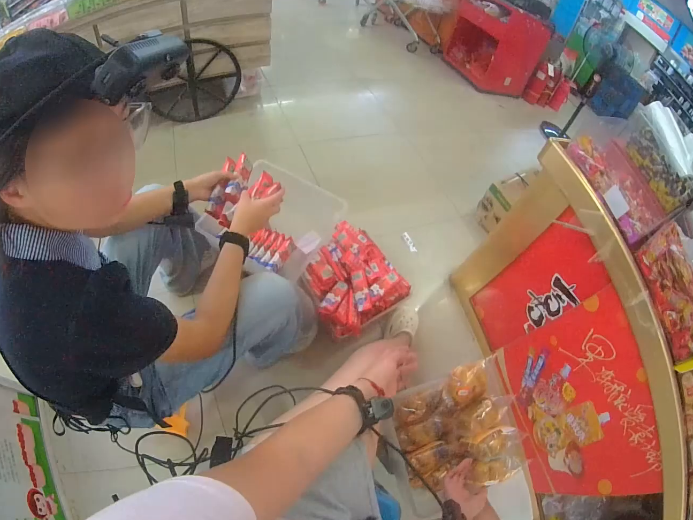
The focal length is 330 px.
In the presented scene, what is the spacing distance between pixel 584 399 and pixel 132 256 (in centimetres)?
126.2

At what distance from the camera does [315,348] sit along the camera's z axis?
1.020m

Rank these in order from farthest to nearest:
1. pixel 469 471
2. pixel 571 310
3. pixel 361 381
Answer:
pixel 571 310 > pixel 469 471 > pixel 361 381

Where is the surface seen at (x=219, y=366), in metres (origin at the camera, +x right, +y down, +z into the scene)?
(-0.238, 0.203, 0.568)

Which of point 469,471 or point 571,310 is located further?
point 571,310

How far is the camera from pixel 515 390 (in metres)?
1.017

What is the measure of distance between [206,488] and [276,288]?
457 millimetres

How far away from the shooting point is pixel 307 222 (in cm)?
97.6

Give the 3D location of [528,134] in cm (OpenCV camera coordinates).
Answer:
(155.5, -106.0, 232.7)

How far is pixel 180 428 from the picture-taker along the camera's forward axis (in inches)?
30.53

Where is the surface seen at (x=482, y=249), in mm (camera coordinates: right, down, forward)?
(536, -47, 1218)

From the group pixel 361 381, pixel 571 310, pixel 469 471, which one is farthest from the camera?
pixel 571 310

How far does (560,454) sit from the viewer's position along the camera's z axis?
799mm

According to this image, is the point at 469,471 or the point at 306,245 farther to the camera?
the point at 306,245

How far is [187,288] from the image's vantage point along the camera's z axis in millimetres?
1044

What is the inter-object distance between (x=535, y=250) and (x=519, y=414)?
1.970ft

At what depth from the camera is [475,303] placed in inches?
48.19

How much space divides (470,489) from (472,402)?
205 millimetres

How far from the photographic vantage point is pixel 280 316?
0.623 m

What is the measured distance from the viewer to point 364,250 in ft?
3.599

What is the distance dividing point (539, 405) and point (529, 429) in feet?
0.439

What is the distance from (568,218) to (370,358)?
0.612 meters
